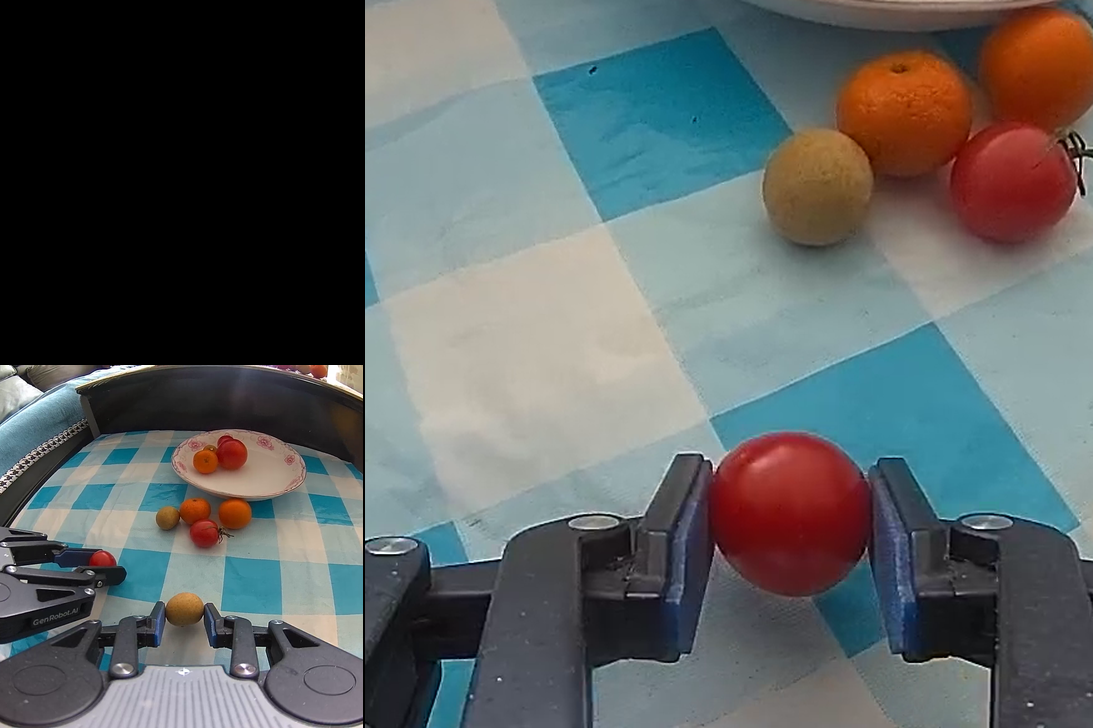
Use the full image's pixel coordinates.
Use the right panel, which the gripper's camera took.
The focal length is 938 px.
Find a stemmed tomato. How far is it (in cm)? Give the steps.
Position in the image: (1011, 179)
Endpoints: (950, 166), (1073, 202)
Span in the image = √((1073 − 950)² + (202 − 166)²) = 128 px
Real span ≈ 3.0 cm
Depth = focal length × real span ÷ span in the image = 938 × 3.0 ÷ 128 = 22.0 cm
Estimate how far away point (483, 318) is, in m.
0.194
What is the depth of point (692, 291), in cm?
20.5
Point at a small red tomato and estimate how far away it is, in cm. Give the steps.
Position in the image: (789, 513)
Endpoints: (790, 431), (790, 596)
Span in the image = 596 − 431 = 165 px
Real span ≈ 2.6 cm
Depth = focal length × real span ÷ span in the image = 938 × 2.6 ÷ 165 = 14.8 cm
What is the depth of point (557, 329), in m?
0.195
